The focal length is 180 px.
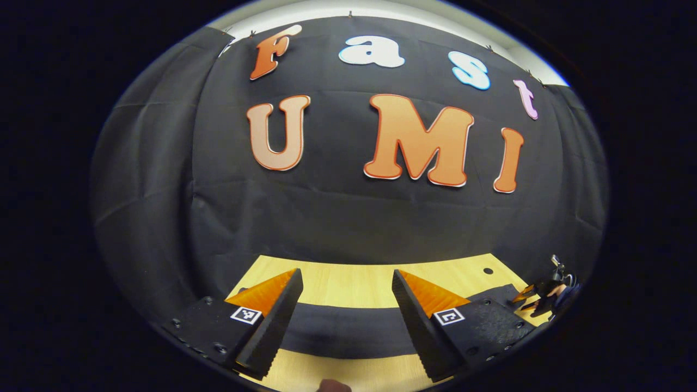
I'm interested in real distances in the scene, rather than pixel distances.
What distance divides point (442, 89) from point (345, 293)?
902 mm

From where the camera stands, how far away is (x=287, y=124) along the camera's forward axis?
0.542 m

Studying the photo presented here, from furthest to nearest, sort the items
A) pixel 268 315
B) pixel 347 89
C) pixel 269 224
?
pixel 269 224 > pixel 347 89 > pixel 268 315

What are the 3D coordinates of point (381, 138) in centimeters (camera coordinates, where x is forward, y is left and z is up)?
(52.9, -10.9, 23.3)

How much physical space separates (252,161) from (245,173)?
0.207 ft

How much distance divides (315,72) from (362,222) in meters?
0.661

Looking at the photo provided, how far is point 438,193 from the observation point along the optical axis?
0.584 m

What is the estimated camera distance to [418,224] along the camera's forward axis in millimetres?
633

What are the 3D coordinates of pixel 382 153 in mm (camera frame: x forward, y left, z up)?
(547, -113, 178)

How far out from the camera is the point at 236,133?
56.1 centimetres

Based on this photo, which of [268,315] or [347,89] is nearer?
[268,315]

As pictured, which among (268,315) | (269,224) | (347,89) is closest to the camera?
(268,315)

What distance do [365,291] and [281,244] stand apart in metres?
0.410

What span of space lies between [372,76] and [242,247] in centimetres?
100.0

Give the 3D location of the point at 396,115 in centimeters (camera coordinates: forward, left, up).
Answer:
(49.5, -16.0, 31.7)

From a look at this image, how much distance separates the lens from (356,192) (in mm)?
604

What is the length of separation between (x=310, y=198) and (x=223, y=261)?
2.222 ft

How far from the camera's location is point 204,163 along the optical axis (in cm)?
57.1

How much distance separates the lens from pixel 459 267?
0.630 metres

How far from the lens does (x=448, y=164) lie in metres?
0.539

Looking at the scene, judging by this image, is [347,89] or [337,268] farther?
[337,268]

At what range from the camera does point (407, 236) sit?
65.5cm

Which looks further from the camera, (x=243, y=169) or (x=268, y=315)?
(x=243, y=169)
